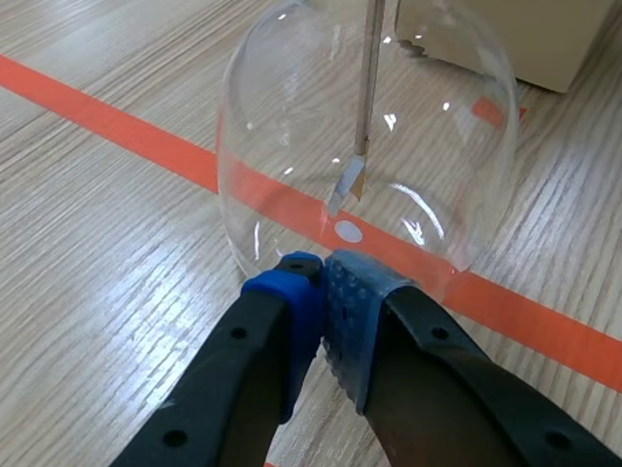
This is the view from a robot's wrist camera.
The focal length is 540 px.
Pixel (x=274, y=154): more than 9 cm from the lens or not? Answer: Yes.
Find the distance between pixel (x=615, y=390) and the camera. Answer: 17.6 cm.
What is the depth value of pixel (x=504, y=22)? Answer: 27.4 cm.
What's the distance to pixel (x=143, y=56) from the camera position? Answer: 29.7 cm.
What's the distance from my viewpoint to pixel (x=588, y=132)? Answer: 26.6 cm.
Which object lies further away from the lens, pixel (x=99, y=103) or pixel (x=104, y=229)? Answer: Pixel (x=99, y=103).
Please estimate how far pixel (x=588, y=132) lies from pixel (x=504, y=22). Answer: 6.7 cm.
